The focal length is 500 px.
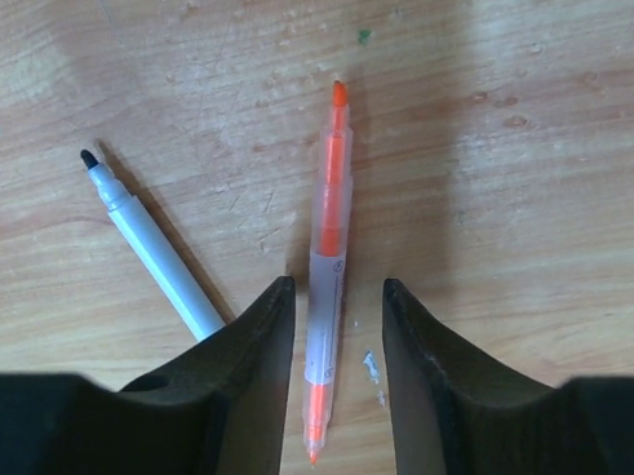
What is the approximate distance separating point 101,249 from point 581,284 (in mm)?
143

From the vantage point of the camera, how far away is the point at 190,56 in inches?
4.87

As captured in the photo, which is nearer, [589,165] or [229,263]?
[589,165]

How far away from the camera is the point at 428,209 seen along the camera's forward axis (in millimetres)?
136

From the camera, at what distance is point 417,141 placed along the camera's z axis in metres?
0.13

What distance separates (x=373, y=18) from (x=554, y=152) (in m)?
0.06

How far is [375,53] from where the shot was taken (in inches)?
4.63

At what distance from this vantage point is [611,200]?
0.418 feet

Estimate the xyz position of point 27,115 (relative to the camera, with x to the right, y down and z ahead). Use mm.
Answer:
(-78, -33, 138)

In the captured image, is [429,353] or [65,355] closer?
[429,353]

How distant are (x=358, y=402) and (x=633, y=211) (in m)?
0.11

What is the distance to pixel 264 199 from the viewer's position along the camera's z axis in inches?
5.55

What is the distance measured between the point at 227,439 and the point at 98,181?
10.0 cm

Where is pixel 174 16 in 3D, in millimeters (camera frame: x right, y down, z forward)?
(-34, -53, 120)

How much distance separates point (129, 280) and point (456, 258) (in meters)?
0.10

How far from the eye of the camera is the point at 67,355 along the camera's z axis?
182 mm

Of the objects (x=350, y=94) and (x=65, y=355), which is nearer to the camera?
(x=350, y=94)

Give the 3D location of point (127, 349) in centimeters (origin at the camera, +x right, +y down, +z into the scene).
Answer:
(-6.5, 3.8, 17.7)

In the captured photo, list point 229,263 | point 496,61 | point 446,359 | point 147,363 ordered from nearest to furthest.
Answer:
point 446,359, point 496,61, point 229,263, point 147,363

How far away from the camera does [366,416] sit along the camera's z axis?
0.584 ft

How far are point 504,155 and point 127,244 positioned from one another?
0.11 meters

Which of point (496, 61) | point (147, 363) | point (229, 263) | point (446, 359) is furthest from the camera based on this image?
point (147, 363)

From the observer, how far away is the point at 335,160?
0.13 m
